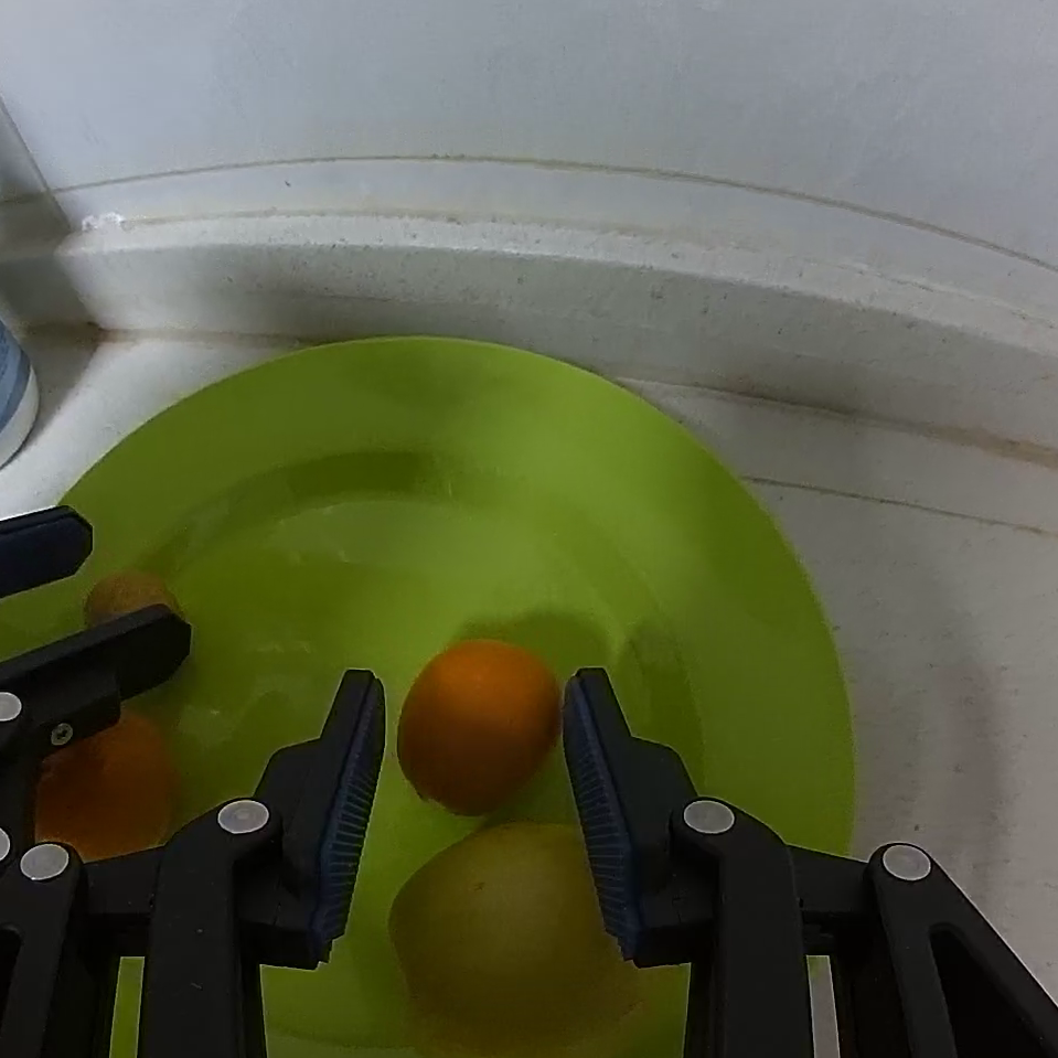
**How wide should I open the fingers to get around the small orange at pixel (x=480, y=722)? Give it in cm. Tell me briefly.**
About 2.7cm.

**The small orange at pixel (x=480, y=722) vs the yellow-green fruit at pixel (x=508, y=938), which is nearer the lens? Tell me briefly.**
The yellow-green fruit is the nearer one.

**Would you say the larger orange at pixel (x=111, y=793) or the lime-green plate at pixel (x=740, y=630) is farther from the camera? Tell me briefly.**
My answer is the lime-green plate.

